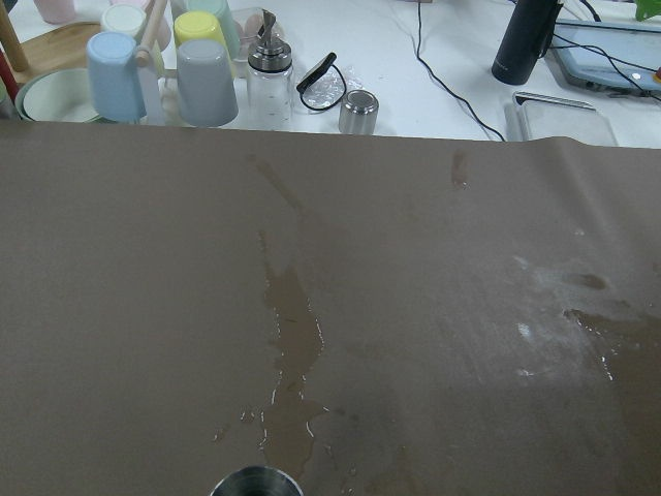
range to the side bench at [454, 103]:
826 mm
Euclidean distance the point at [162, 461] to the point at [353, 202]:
300 mm
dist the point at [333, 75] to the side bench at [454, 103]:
215 mm
